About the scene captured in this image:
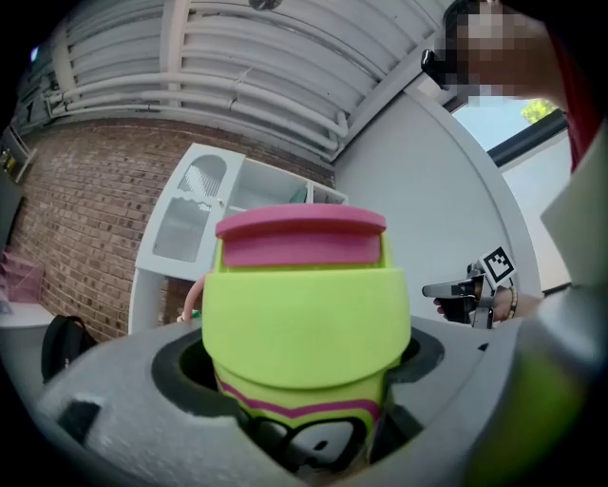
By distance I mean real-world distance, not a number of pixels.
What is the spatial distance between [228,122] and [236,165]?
879 mm

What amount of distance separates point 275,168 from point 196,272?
2.136ft

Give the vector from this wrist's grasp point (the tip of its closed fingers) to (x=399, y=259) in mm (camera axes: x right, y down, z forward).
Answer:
(541, 46, 631)

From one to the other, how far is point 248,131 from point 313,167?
0.751 m

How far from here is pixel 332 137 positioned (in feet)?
4.054

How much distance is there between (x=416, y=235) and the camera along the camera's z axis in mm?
673

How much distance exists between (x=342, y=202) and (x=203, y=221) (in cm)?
84.6

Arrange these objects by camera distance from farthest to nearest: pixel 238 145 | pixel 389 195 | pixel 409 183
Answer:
1. pixel 238 145
2. pixel 389 195
3. pixel 409 183

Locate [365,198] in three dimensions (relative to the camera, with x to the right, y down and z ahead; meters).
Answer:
(0.488, -0.353, 1.077)

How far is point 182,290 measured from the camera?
624mm

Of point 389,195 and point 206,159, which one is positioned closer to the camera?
point 206,159

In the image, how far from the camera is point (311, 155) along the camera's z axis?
1.441 metres

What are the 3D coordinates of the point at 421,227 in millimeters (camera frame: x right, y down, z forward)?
(637, -78, 655)

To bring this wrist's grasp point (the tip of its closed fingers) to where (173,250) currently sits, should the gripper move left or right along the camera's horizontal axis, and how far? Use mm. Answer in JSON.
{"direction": "left", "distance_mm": 490}

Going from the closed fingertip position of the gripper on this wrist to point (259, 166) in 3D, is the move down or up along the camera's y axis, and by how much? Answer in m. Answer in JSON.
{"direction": "up", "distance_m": 0.477}

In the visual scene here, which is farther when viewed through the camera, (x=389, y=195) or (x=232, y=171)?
(x=389, y=195)

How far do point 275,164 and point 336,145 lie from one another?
2.001ft

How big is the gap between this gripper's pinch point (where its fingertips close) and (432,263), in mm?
779

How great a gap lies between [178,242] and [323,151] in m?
1.424

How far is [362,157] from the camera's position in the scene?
1.179 meters

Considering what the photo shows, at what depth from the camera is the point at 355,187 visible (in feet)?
3.945

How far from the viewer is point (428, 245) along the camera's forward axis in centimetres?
60.3

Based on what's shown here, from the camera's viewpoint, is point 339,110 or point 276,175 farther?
point 339,110

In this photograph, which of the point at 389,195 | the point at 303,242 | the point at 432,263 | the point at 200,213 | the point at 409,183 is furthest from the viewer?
the point at 389,195

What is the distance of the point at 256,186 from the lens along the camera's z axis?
34.48 inches

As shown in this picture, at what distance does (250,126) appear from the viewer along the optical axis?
1.039 metres

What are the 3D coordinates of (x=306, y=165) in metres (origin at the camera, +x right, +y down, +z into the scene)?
(0.019, -0.789, 1.383)
